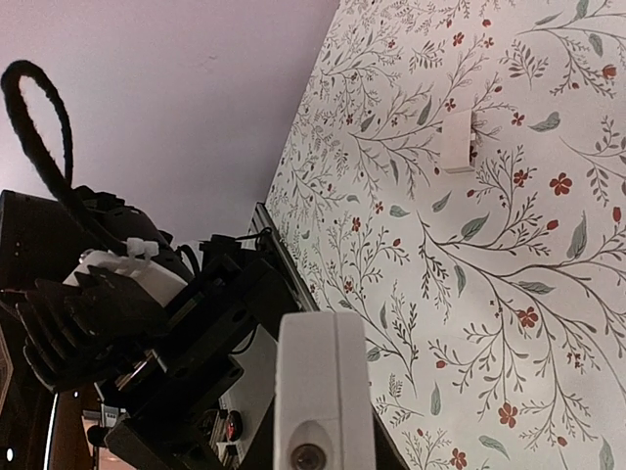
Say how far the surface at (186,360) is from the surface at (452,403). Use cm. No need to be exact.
22cm
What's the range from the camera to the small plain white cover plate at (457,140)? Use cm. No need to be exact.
27cm
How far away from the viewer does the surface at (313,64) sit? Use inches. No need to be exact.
26in
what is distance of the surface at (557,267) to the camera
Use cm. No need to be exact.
18cm
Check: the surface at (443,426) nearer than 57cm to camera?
yes
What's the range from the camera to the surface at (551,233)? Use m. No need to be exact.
0.19m
